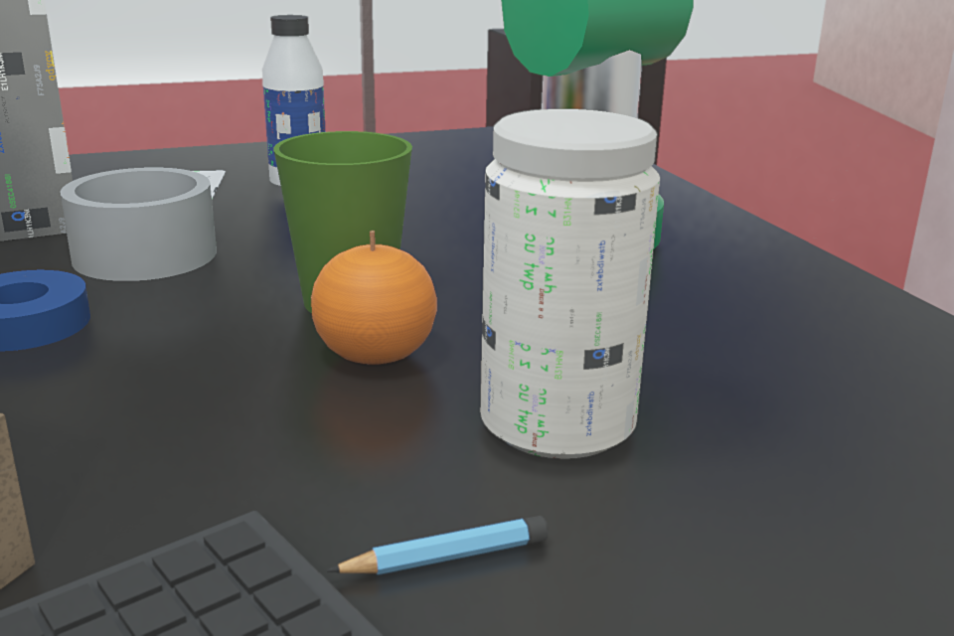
How far away from the viewer does the cup at (341, 195) sit?

Its depth is about 526 mm.

Which would the camera see as farther away: the bottle at (291, 85) or the pencil at (447, 547)?

It's the bottle.

How far is the jar at (566, 278) from where the picture was taken?

Estimated at 392 mm.

Which is farther out, the spot at pixel (535, 467) or the spot at pixel (172, 354)?

My answer is the spot at pixel (172, 354).

I'd like the distance from the camera to the spot at pixel (69, 218).

613 mm, roughly.

How far away does the spot at pixel (485, 255) sit from the point where this was shot?

Around 420 mm.

From this vantage point, how far off is the spot at pixel (414, 466)?

425 mm, roughly.

What's the z-distance of the spot at pixel (874, 79) from the camera?

I'd say 4640 mm.

